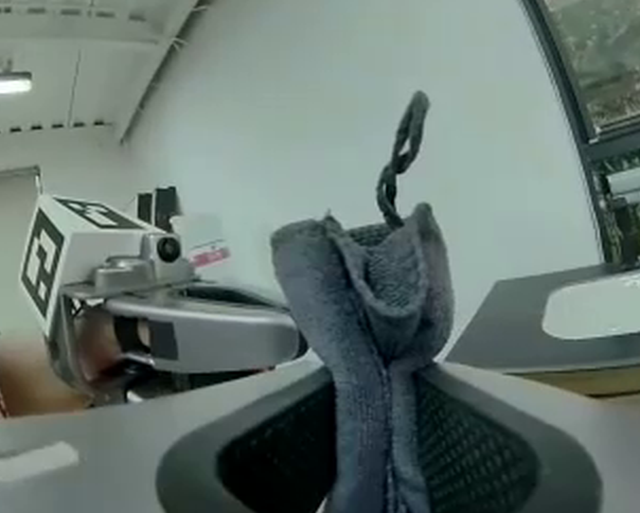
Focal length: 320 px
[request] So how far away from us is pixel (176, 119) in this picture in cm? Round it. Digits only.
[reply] 240
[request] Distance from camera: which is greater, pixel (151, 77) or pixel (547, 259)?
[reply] pixel (151, 77)
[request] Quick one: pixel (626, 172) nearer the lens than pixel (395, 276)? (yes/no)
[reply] no
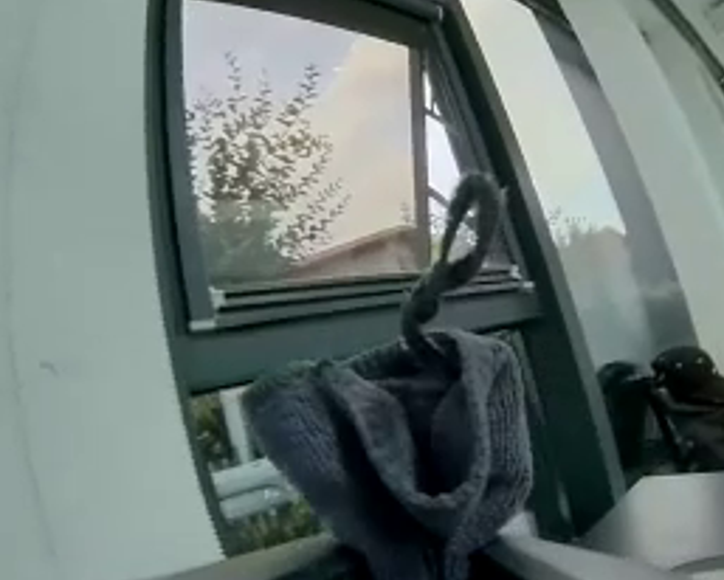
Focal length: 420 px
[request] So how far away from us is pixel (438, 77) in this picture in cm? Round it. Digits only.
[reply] 107
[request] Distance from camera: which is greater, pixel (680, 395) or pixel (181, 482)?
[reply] pixel (680, 395)
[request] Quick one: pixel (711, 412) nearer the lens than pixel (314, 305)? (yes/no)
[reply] no
